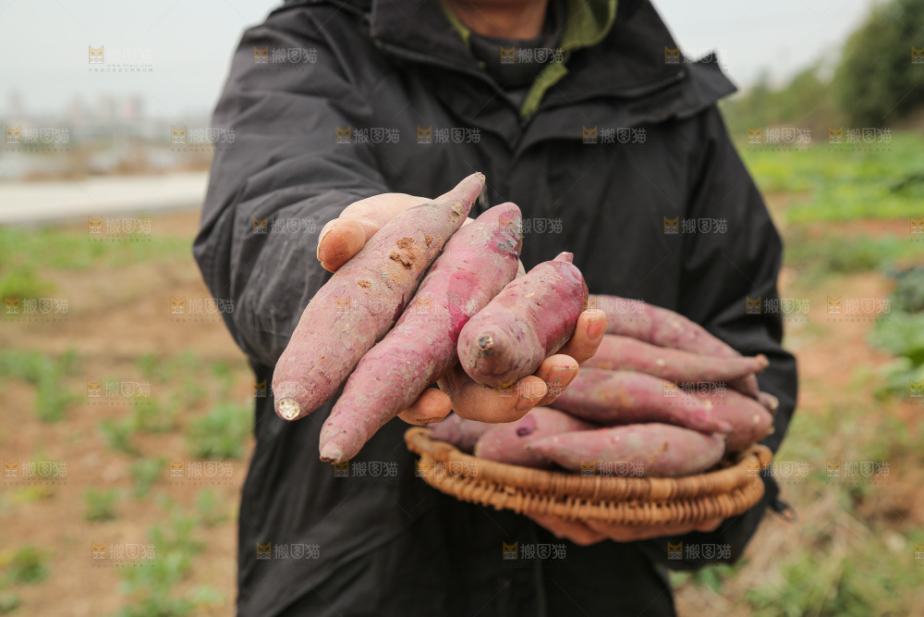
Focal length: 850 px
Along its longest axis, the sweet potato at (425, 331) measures 16.6 centimeters.
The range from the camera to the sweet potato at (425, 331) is 44.6 centimeters.
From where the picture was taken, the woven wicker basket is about 61.1 centimeters away.
